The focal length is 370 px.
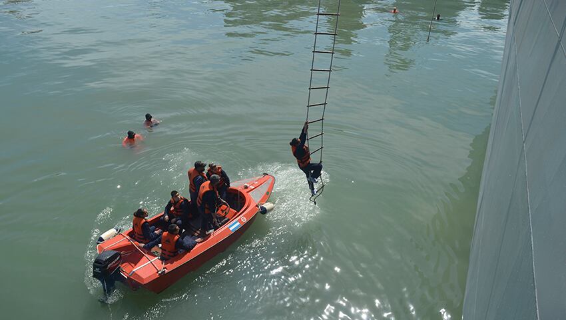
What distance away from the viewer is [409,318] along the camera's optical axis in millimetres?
7062

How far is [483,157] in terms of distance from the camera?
40.1 ft

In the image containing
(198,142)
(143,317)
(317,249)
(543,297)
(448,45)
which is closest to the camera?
(543,297)

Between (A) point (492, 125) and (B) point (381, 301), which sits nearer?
(B) point (381, 301)

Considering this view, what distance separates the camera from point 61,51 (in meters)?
22.4

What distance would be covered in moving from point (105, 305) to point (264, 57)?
16.8m

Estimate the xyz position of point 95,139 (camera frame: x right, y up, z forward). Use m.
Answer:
(-6.70, 0.73, 13.09)

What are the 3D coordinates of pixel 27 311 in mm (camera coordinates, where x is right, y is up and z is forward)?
(-5061, -3002, 7258)

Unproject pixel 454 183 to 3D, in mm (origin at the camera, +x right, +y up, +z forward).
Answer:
(5143, -689, 10984)

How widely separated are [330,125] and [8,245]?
1045 cm

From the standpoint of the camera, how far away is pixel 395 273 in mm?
8039

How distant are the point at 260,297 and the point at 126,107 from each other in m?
11.3

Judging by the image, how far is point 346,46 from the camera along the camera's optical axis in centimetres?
2398

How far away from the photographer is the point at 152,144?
12.8 m

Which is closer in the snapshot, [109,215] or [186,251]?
[186,251]

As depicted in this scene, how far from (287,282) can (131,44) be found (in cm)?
2121

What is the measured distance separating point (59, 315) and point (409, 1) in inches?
1653

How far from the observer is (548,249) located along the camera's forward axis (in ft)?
9.34

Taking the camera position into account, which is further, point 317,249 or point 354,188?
point 354,188

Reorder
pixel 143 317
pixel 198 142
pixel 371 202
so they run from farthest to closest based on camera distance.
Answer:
pixel 198 142 > pixel 371 202 > pixel 143 317

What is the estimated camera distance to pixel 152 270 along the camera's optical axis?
7.20 m

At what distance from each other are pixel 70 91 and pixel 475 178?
17.1 m

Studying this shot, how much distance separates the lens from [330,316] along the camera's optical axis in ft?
23.4
